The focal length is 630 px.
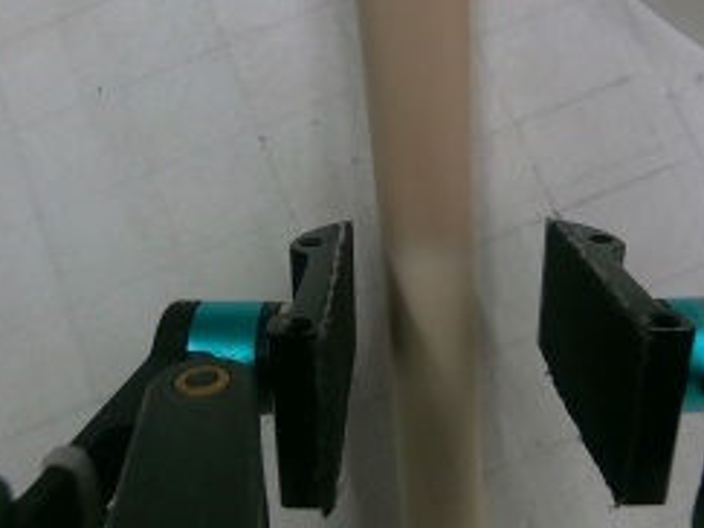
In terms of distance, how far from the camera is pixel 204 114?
5.11 inches

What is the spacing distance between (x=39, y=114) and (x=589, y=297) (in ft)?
0.380

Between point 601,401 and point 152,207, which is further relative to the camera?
point 152,207

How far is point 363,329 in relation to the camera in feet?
0.391

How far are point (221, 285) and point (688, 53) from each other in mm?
104

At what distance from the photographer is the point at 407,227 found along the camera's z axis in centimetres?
10.0

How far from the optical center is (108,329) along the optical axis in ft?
0.414

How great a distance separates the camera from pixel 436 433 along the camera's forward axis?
0.325 feet

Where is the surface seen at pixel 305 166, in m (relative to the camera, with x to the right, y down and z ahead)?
(-0.009, -0.019, 0.126)

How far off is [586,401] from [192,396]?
48 millimetres

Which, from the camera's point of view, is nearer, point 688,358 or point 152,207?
point 688,358

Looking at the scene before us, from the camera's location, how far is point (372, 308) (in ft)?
0.374

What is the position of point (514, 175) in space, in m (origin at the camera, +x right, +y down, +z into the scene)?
(0.032, -0.017, 0.122)

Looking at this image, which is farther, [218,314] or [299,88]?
[299,88]

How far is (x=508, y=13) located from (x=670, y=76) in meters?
0.035

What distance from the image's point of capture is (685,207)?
0.118 m

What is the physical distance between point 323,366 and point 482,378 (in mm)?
56

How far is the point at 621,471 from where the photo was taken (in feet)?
0.228

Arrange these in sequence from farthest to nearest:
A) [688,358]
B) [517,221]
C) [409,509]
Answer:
[517,221] > [409,509] > [688,358]

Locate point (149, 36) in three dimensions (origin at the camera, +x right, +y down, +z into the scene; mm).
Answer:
(-43, -48, 133)

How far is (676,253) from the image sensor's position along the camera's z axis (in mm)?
117

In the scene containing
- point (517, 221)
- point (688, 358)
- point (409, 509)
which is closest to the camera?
point (688, 358)

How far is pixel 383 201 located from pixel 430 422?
36 mm
